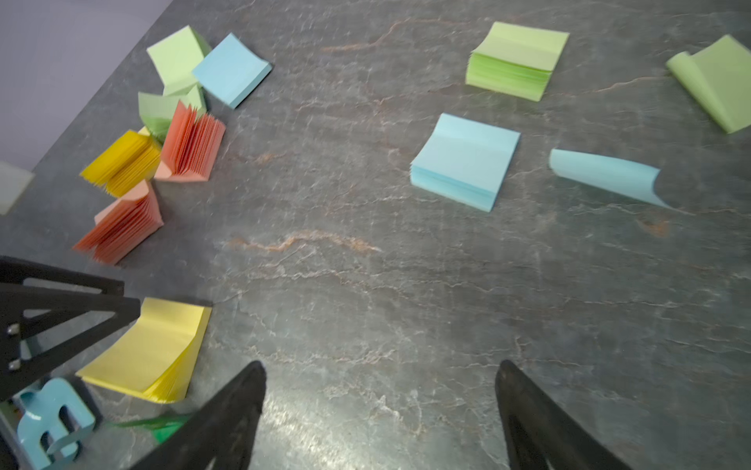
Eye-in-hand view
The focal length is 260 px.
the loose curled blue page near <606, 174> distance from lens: 0.221 meters
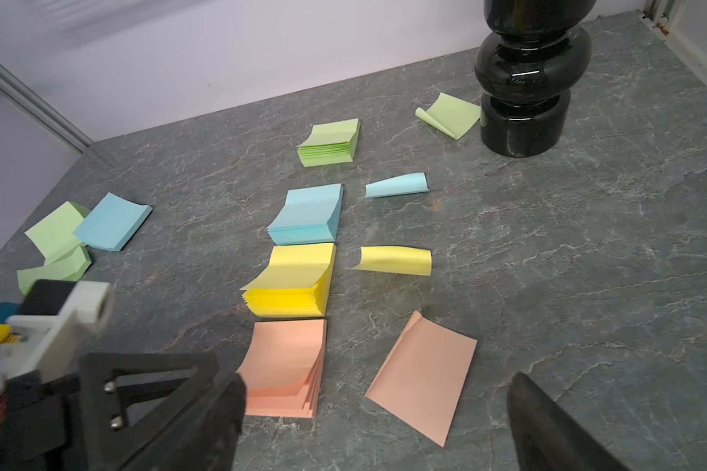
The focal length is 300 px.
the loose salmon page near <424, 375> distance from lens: 0.244 meters
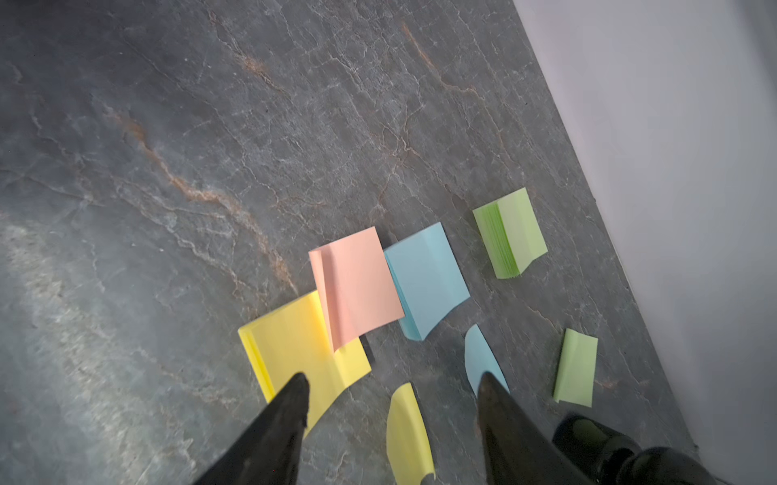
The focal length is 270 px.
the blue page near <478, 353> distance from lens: 0.277 meters
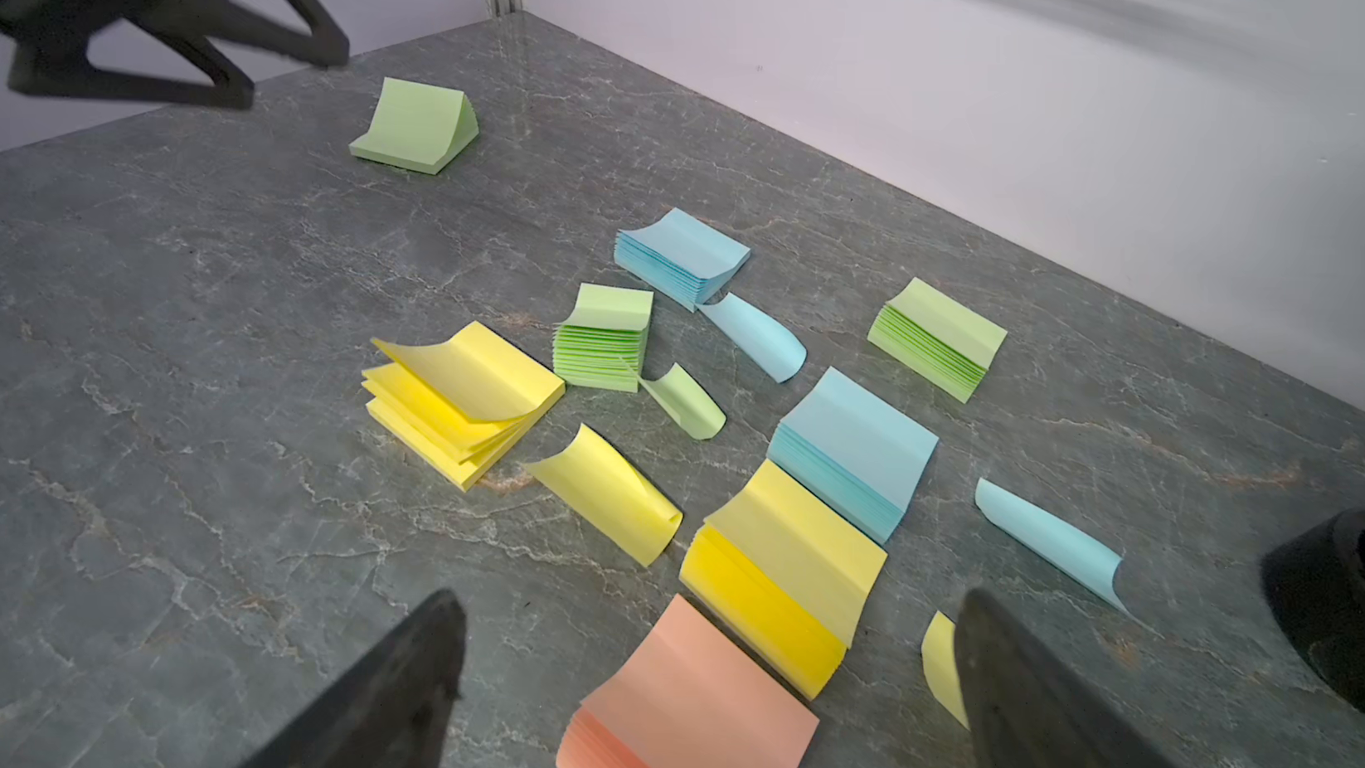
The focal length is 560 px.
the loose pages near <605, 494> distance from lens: 0.300 meters
